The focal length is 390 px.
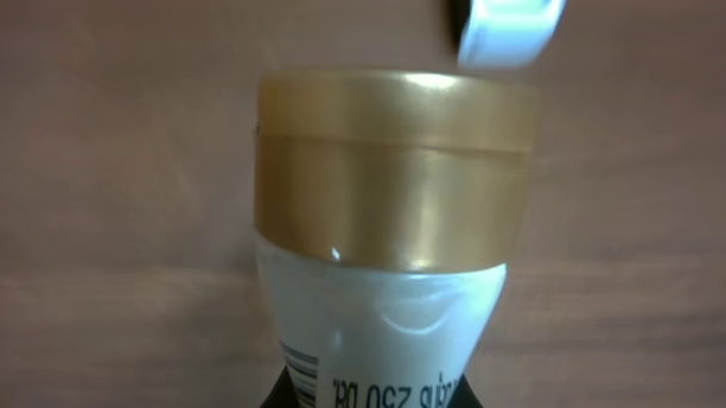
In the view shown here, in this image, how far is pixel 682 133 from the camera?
42.0 centimetres

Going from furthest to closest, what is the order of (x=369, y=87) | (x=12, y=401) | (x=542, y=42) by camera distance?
(x=542, y=42) → (x=12, y=401) → (x=369, y=87)

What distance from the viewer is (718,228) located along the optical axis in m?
0.405

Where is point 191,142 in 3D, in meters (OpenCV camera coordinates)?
(-0.157, -0.056, 0.353)

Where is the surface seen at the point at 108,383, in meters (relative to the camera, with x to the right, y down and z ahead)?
(-0.209, 0.148, 0.311)

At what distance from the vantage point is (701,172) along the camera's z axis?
0.414 m

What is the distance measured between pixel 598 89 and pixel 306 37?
0.316m

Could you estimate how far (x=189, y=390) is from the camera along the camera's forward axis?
0.317 meters

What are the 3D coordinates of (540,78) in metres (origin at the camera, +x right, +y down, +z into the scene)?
(0.189, -0.133, 0.409)

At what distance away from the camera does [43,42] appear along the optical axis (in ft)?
1.155

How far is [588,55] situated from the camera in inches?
16.61

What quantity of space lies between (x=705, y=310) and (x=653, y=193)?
0.127m

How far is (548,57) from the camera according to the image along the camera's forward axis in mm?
415

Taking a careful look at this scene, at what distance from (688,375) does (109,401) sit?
0.531 meters

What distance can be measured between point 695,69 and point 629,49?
0.083m

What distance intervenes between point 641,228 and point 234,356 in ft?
1.366

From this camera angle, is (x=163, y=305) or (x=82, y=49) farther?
(x=82, y=49)

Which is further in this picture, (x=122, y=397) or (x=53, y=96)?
(x=53, y=96)

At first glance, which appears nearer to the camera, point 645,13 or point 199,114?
point 199,114

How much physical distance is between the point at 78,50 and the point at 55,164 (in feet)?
0.359

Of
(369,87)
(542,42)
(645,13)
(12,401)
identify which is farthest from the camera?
(645,13)

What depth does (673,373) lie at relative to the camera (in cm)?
37.2

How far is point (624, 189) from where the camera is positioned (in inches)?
15.71
